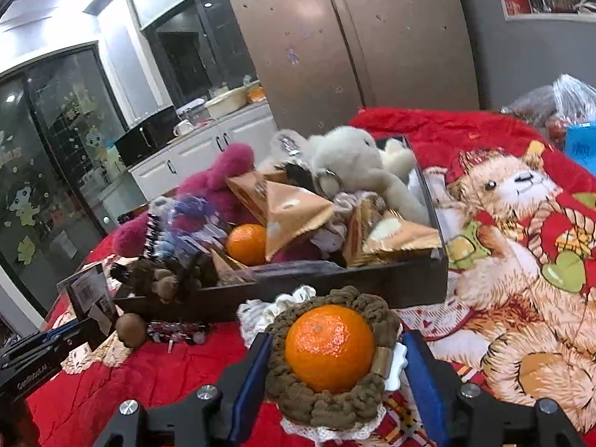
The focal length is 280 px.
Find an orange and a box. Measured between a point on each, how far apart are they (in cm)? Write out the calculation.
Orange: pixel (330, 342), depth ≈ 10.2 cm
Box: pixel (416, 282), depth ≈ 15.8 cm
Offset in the image plane ≈ 5.1 cm
Depth offset = 15.8 − 10.2 = 5.6 cm
Straight-line distance = √(offset in the image plane² + depth offset²) = √(5.1² + 5.6²) = 7.6 cm
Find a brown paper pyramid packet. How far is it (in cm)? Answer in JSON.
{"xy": [297, 210], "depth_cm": 17.2}
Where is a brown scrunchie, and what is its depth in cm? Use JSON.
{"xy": [335, 412], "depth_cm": 9.1}
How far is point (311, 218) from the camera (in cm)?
17.1
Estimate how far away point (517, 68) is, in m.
0.64
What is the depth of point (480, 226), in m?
0.21
